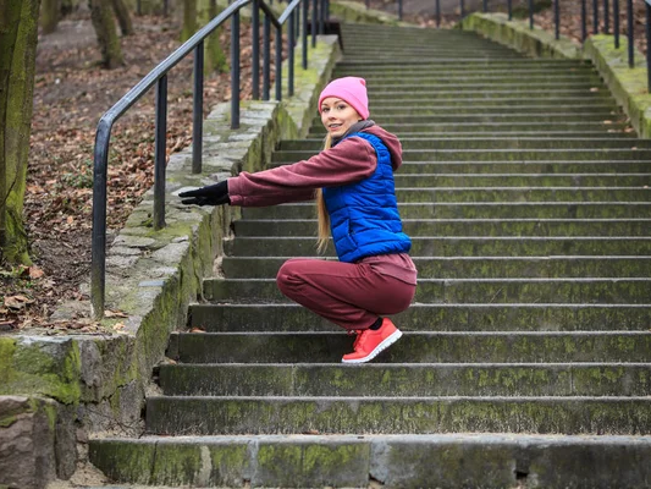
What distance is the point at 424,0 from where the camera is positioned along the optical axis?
2149 cm

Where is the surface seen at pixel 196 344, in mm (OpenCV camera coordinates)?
(-638, 491, 5013)

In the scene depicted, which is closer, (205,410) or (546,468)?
(546,468)

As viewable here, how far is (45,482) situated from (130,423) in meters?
0.76

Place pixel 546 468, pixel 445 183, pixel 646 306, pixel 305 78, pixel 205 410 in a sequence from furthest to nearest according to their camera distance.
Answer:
1. pixel 305 78
2. pixel 445 183
3. pixel 646 306
4. pixel 205 410
5. pixel 546 468

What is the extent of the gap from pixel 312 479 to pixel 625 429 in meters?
1.36

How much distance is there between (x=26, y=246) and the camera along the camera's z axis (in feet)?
17.2

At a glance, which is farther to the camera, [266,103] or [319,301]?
[266,103]

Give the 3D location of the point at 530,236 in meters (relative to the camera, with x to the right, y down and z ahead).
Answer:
(1.32, -0.05, 6.53)

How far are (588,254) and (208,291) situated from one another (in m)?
2.33

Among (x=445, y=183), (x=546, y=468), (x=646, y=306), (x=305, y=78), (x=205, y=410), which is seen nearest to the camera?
(x=546, y=468)

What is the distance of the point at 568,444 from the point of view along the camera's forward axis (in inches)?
145

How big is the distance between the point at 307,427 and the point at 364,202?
1.03 metres

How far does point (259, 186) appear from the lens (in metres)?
4.49

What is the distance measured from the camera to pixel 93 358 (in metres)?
3.93

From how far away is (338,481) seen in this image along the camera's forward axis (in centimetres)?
374

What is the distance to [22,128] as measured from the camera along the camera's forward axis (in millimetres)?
5165

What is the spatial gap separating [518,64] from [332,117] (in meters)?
7.76

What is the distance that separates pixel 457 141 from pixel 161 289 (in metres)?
4.14

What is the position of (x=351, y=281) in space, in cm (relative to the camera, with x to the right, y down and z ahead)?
(11, 17, 455)

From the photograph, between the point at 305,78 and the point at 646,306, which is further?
the point at 305,78

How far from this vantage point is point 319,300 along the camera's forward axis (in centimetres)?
460

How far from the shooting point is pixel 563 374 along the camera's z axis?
455 centimetres
